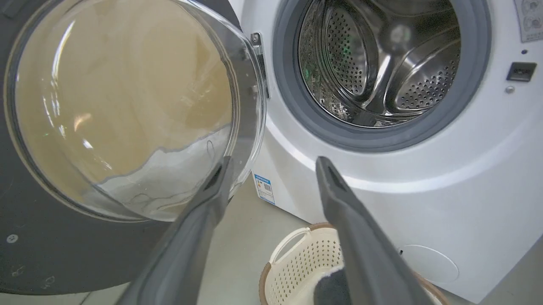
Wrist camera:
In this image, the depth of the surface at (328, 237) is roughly 48.4 centimetres.
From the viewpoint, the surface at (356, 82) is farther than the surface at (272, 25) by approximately 32.2 centimetres.
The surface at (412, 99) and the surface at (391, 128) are 36.7 centimetres apart.
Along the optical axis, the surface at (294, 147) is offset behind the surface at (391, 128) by 15.5 centimetres.
